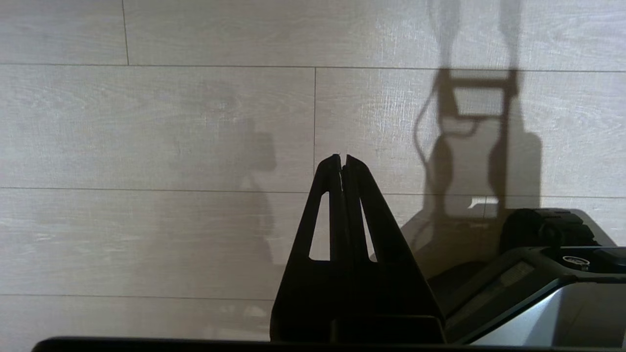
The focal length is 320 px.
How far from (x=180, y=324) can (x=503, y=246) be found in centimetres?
58.5

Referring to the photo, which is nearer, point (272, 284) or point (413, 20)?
point (413, 20)

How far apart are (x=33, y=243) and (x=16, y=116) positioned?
0.722 ft

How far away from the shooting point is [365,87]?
0.49 metres

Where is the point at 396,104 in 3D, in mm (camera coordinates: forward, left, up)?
(494, -131, 116)

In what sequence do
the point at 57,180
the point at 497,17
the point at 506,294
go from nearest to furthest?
the point at 506,294 → the point at 497,17 → the point at 57,180

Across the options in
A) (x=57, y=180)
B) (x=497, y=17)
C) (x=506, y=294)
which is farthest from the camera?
(x=57, y=180)

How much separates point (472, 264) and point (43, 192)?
0.74m

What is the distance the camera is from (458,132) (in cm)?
50.1

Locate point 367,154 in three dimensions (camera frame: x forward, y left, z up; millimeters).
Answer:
(511, -88, 40)

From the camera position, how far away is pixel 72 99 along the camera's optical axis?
19.82 inches

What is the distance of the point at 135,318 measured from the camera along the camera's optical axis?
581mm

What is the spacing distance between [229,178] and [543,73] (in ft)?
1.69

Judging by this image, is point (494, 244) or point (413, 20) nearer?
point (413, 20)

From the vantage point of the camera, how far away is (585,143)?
1.638 feet

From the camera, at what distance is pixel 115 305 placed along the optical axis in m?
0.58

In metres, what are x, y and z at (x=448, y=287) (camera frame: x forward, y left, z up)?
(0.512, -0.220, -0.176)

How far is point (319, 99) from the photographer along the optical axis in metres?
0.49

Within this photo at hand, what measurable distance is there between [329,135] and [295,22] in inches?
6.94

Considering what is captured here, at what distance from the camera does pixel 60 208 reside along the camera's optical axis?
0.54m

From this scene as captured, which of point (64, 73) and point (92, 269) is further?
point (92, 269)

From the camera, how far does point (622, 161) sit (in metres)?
0.50

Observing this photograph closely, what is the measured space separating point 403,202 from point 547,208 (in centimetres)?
23.8
